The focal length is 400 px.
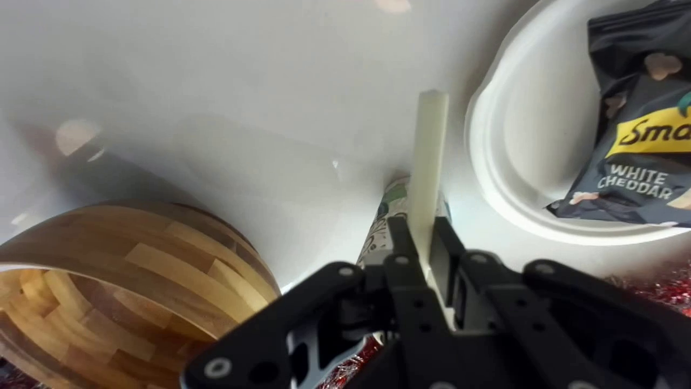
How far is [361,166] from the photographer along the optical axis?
356 mm

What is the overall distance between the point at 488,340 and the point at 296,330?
0.046m

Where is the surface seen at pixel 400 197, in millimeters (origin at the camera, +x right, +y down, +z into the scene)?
(42, 0, 325)

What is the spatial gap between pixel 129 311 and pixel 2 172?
0.711ft

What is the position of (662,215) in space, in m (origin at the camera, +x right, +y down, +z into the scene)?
(0.194, 0.011, 0.246)

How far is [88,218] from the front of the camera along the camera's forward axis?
33.4cm

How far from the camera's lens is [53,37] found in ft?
1.066

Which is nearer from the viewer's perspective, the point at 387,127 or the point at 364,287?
the point at 364,287

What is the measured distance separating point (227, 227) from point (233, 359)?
339 mm

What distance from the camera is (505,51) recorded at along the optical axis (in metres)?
0.249

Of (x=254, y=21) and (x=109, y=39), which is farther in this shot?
(x=109, y=39)

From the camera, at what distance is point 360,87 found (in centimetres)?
30.7

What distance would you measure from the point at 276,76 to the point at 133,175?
208mm

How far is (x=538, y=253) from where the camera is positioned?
1.255 feet

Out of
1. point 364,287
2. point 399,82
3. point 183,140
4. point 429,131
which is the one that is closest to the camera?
point 364,287

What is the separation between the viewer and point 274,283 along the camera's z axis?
0.404 metres

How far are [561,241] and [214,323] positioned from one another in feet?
1.020

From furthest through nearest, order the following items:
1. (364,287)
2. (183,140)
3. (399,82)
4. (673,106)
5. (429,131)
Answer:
(183,140), (399,82), (673,106), (429,131), (364,287)

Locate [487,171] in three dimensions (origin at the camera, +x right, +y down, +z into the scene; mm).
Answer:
(107, -20, 307)

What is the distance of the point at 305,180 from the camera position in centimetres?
37.8

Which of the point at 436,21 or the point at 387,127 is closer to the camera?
the point at 436,21

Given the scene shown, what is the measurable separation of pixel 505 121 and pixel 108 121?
0.351 m

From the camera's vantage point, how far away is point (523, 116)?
0.289 meters
